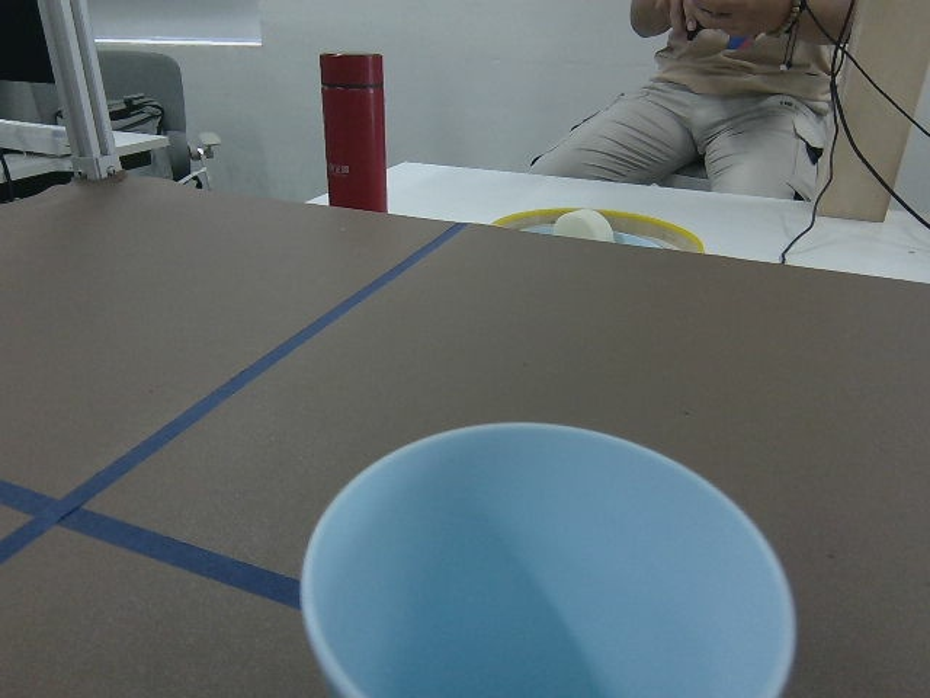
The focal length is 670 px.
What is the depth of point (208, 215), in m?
0.592
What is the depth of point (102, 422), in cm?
30.1
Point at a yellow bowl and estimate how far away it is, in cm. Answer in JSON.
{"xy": [658, 230], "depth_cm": 72.9}
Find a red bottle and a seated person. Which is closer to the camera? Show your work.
Red bottle: at (352, 131), depth ≈ 69.4 cm
Seated person: at (727, 87), depth ≈ 134.6 cm
Depths: 69.4 < 134.6
Answer: red bottle
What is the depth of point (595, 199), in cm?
107.9
